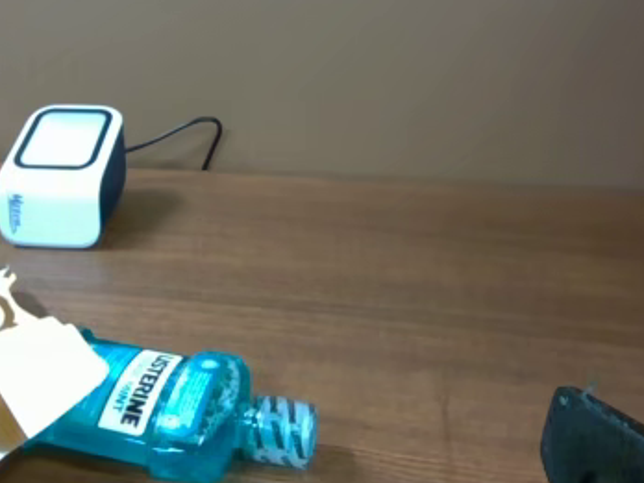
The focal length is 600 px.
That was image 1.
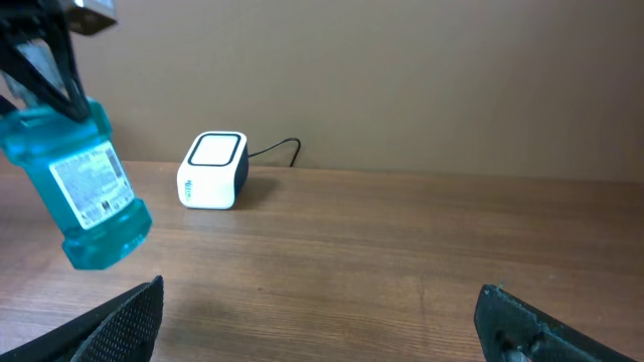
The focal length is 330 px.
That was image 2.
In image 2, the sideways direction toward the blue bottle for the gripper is left.
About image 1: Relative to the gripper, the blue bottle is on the left.
